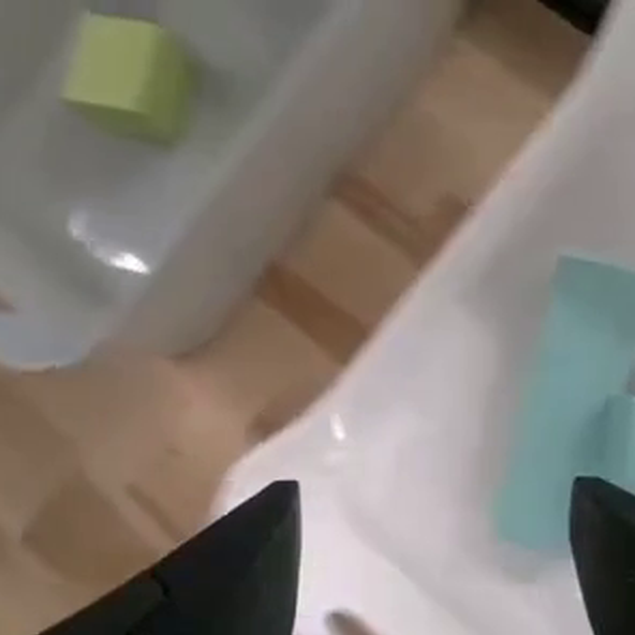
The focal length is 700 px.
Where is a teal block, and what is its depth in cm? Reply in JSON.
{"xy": [601, 297], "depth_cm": 21.9}
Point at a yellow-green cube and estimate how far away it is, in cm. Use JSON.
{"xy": [129, 84], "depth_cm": 23.6}
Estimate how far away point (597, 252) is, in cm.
23.4
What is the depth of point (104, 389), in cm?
27.0
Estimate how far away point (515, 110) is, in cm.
24.3
